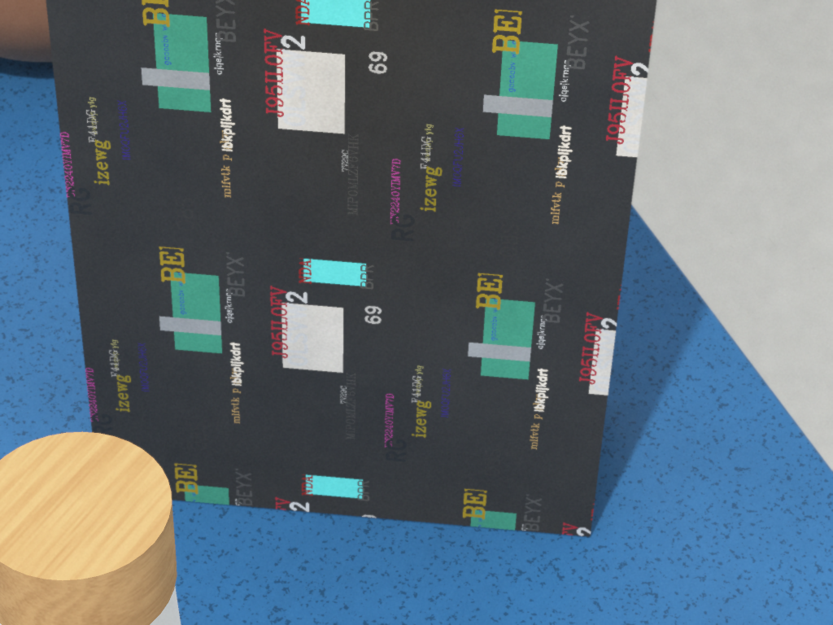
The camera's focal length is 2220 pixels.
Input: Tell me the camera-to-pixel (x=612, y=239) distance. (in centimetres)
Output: 56.0
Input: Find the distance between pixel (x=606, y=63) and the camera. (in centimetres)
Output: 52.2
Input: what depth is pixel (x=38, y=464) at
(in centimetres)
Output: 34.3
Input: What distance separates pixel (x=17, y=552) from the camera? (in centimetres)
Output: 33.0
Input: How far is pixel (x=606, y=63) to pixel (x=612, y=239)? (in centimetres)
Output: 5.5
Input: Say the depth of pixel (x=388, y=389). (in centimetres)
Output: 60.4
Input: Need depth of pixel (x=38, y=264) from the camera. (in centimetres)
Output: 71.7
